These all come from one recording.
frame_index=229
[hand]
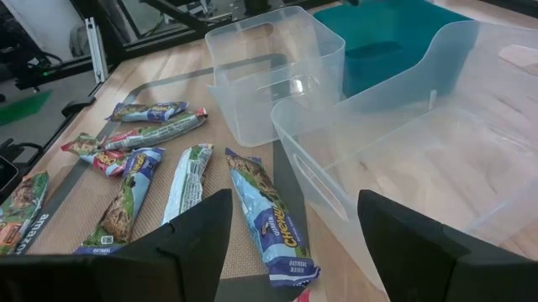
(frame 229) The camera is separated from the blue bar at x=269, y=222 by 190 mm.
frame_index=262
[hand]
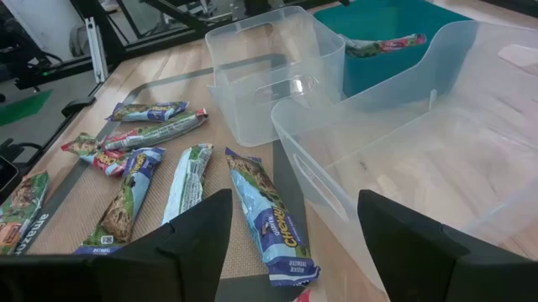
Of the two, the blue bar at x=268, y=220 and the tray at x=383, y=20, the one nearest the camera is the blue bar.
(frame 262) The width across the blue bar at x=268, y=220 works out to 30 mm.
